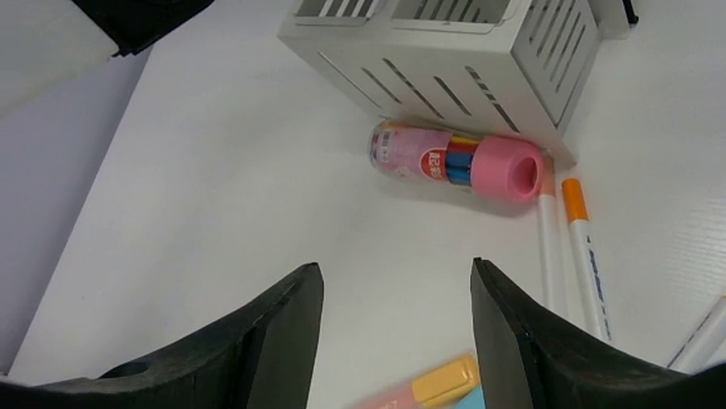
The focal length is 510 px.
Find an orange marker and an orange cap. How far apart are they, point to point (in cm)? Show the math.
Orange marker: at (441, 386), depth ≈ 32.6 cm
Orange cap: at (572, 189), depth ≈ 33.0 cm
Offset across the image ≈ 15.3 cm
Depth offset = 33.0 − 32.6 = 0.4 cm
Distance = √(offset across the image² + depth offset²) = √(15.3² + 0.4²) = 15.3 cm
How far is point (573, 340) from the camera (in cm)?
8.7
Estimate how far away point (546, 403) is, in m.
0.066
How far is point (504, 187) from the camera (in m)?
0.328
